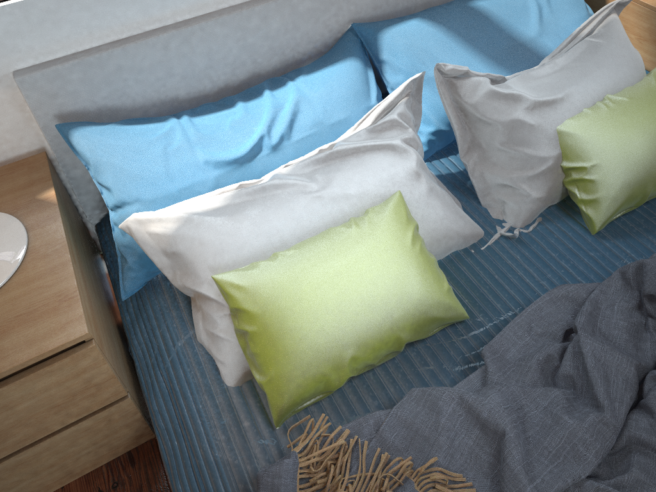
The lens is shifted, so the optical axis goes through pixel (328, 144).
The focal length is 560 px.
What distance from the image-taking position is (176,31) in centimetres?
144

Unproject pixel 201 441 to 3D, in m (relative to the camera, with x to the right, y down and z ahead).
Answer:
(-0.25, 0.60, 1.12)

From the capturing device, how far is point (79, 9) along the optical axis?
1.33m

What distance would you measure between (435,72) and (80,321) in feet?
3.19

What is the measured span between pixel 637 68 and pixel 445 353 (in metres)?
0.98

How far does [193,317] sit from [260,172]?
38 cm

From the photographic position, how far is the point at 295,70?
1.64 meters

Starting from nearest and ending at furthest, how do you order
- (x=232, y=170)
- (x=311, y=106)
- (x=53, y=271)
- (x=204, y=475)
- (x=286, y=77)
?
(x=204, y=475) < (x=53, y=271) < (x=232, y=170) < (x=311, y=106) < (x=286, y=77)

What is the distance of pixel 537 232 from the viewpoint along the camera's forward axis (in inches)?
56.3

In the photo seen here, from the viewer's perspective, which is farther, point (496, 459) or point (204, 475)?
point (204, 475)

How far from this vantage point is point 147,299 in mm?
1388

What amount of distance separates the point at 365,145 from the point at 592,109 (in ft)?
2.01

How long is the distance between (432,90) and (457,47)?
163 millimetres

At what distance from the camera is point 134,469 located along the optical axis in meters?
1.35

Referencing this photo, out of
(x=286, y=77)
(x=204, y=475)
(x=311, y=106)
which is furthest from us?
(x=286, y=77)

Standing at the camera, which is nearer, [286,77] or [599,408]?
[599,408]

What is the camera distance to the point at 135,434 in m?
1.32

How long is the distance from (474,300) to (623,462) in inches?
16.9

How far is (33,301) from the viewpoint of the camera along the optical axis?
112 cm

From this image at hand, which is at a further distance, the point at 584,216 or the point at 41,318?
the point at 584,216

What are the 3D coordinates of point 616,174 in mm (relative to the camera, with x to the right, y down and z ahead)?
(713, 74, 1382)

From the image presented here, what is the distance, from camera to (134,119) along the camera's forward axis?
1443mm

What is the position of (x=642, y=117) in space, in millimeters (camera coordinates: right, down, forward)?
(806, -69, 1431)
